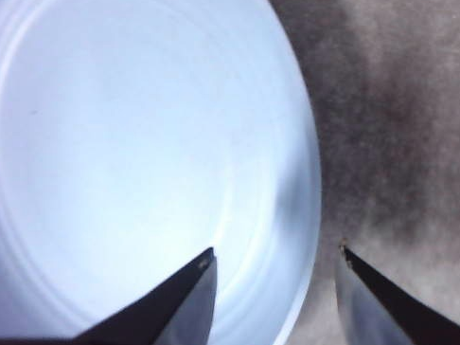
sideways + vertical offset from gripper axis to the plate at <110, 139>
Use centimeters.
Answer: The sideways and vertical offset from the gripper's axis to the plate at <110, 139> is 6.6 cm left and 2.5 cm up.
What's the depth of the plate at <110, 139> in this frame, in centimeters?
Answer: Measured from the camera, the plate at <110, 139> is 16.6 cm away.
